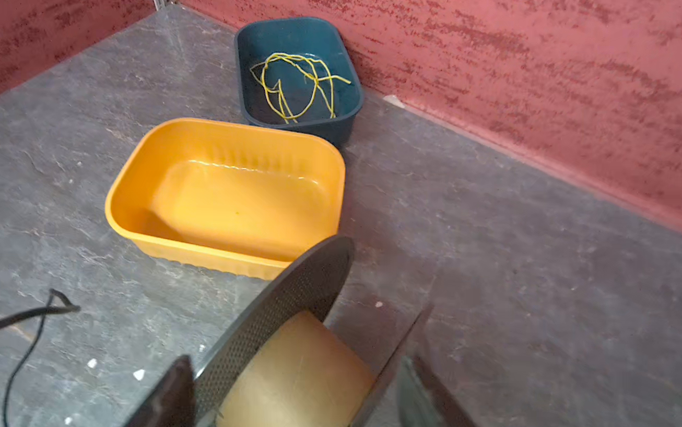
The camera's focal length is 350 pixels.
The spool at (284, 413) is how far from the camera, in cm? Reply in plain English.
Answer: The spool at (284, 413) has a depth from the camera of 18.0 cm.
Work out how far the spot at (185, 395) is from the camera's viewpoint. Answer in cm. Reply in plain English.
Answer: The range from the camera to the spot at (185, 395) is 9.0 cm.
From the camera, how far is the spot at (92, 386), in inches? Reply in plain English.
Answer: From the lens, the spot at (92, 386) is about 12.3 in away.
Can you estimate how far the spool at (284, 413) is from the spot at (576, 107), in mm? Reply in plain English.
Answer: Taking depth into account, the spot at (576, 107) and the spool at (284, 413) are 471 mm apart.
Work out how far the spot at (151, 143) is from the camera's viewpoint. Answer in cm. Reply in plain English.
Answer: The camera is separated from the spot at (151, 143) by 40.2 cm.
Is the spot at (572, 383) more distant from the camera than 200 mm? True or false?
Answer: True
